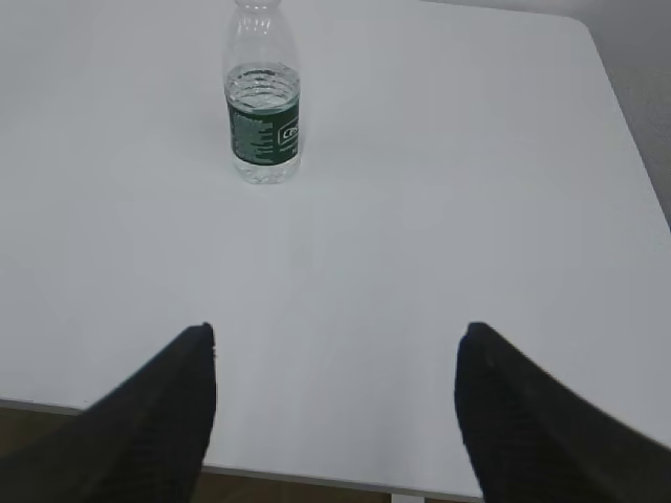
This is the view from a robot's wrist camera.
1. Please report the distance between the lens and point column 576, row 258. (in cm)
42.9 cm.
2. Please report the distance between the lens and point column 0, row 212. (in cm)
41.2 cm.
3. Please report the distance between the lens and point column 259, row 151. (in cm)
42.1 cm.
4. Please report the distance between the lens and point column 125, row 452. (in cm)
7.1 cm.
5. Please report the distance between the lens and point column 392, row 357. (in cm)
36.1 cm.
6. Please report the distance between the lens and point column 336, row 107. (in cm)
52.5 cm.
